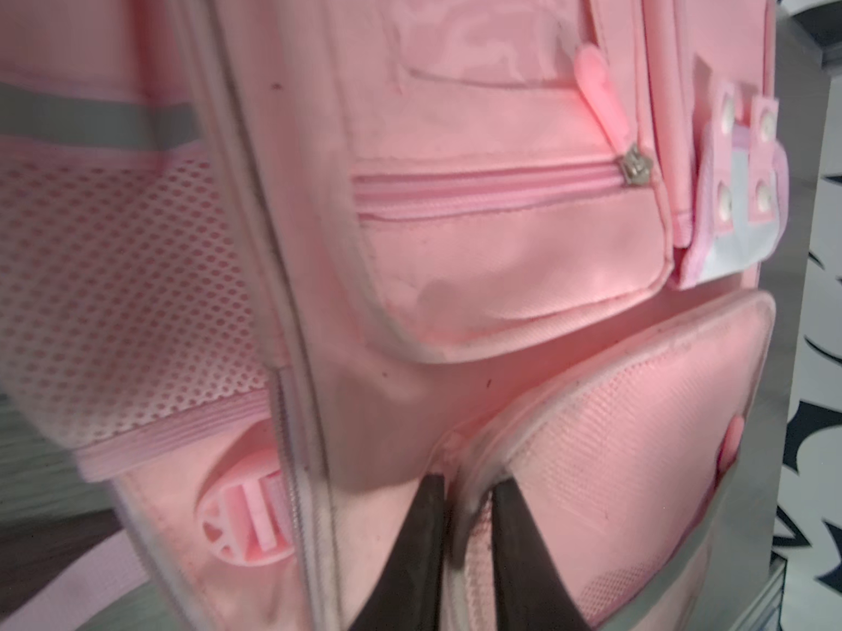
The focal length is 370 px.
If a robot mixed up left and right and fetched what it thought was the right one of the pink strap near (104, 575) and the metal zip slider near (635, 163) in this image, which would it bring, the pink strap near (104, 575) or the metal zip slider near (635, 163)?
the pink strap
Counting pixel columns from the left edge, does the pink strap near (104, 575) sit in a higher-numbered column than the metal zip slider near (635, 163)?
no
